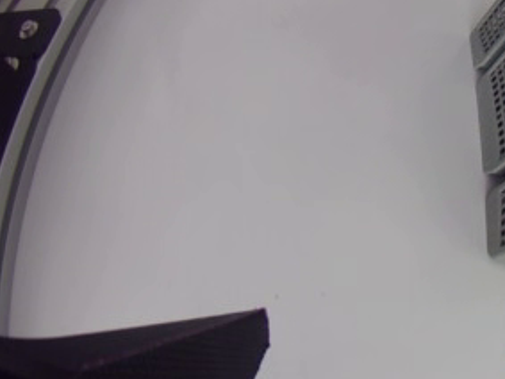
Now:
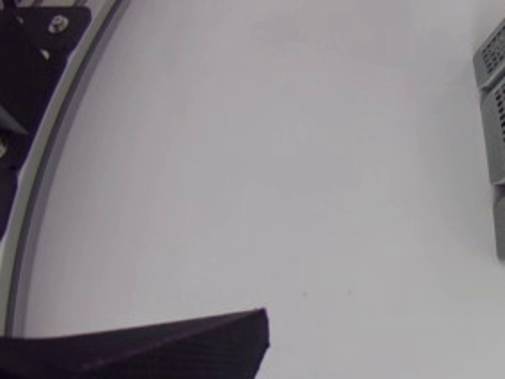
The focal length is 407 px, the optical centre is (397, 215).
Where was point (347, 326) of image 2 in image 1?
[321, 329]
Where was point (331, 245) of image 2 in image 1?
[305, 245]
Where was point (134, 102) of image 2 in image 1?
[108, 102]
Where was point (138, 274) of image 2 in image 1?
[112, 279]
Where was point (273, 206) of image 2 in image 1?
[246, 205]
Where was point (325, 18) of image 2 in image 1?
[308, 0]
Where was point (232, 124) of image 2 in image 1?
[206, 119]
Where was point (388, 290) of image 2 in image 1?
[366, 291]
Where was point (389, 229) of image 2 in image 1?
[369, 226]
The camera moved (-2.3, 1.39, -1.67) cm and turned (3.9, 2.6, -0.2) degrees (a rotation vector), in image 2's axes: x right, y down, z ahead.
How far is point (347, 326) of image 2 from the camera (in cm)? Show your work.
Match in image 1: (321, 329)
Lens distortion: small
Without the rotation = (321, 329) rotated by (-3.9, -2.6, 0.2) degrees = (299, 360)
Disparity in x = 299 - 347 = -48 px
Pixels from centre = 299 - 397 = -98 px
Depth = (focal length * move right - pixels from centre * move ahead) / disparity = (407 * (-2.3) - (-98) * (-1.67)) / (-48) = (-936.1 - 163.66) / (-48) = -1099.76 / (-48) = 22.9 cm
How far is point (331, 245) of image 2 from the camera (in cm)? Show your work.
Match in image 1: (305, 245)
Lens distortion: small
Without the rotation = (305, 245) rotated by (-3.9, -2.6, 0.2) degrees = (284, 273)
Disparity in x = 284 - 331 = -47 px
Pixels from centre = 284 - 397 = -113 px
Depth = (focal length * move right - pixels from centre * move ahead) / disparity = (407 * (-2.3) - (-113) * (-1.67)) / (-47) = (-936.1 - 188.71) / (-47) = -1124.81 / (-47) = 23.9 cm
